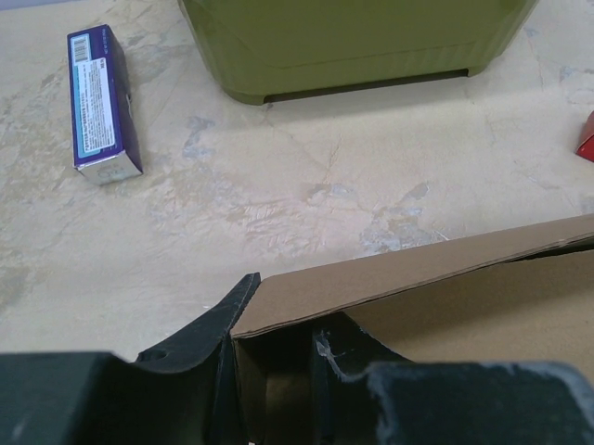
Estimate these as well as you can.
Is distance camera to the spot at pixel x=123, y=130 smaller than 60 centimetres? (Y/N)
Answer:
Y
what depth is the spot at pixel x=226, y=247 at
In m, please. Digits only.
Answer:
0.34
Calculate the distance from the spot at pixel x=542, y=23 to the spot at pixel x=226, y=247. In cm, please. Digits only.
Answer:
47
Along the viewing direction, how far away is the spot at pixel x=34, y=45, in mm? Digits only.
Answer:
457
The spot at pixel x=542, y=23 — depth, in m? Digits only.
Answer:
0.44
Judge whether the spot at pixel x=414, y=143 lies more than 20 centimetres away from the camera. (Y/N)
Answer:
Y
